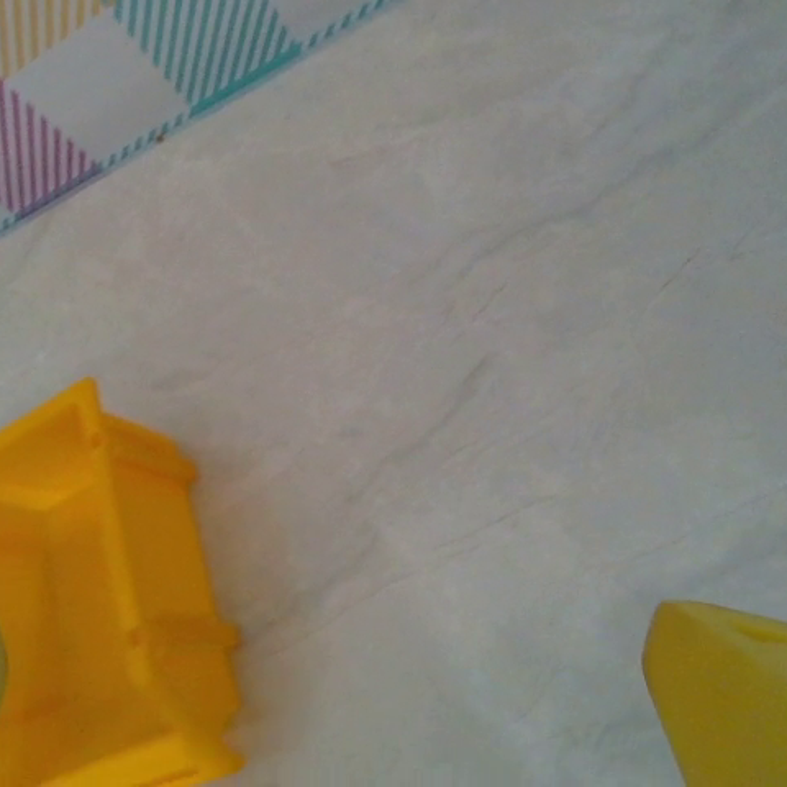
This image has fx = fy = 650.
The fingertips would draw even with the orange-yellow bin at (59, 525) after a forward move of 238 millimeters.
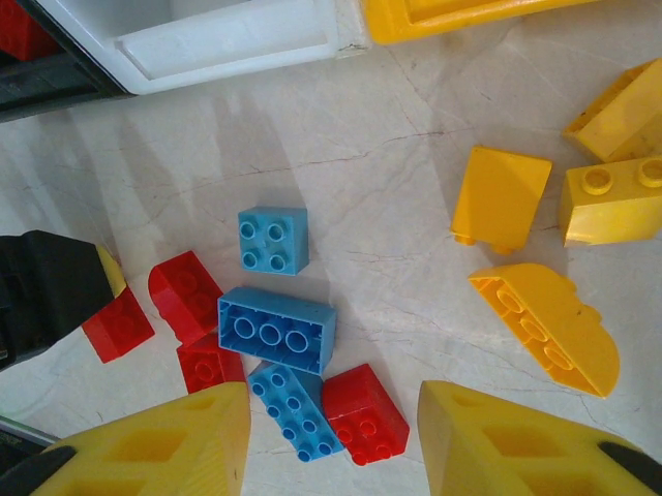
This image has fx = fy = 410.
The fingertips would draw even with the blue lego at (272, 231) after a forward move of 120 millimeters.
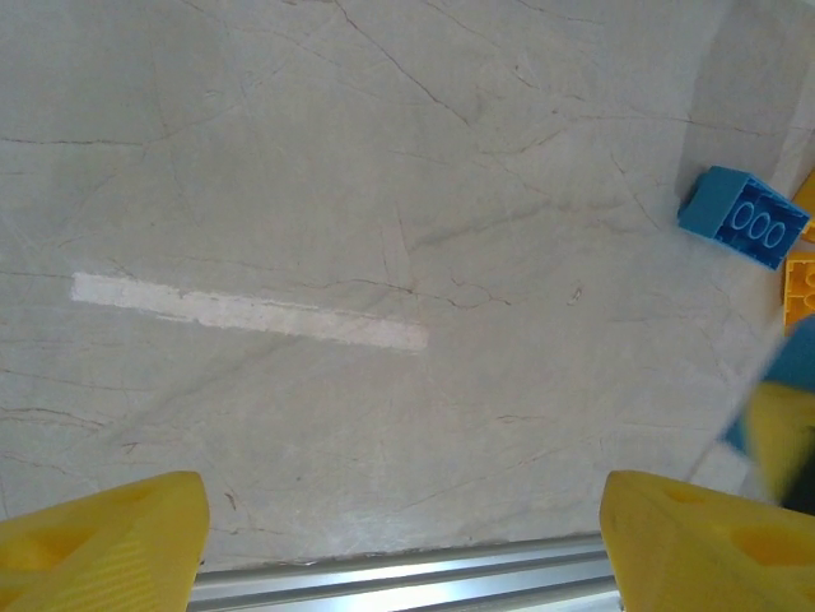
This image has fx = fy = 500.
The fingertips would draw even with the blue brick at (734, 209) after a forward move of 154 millimeters.
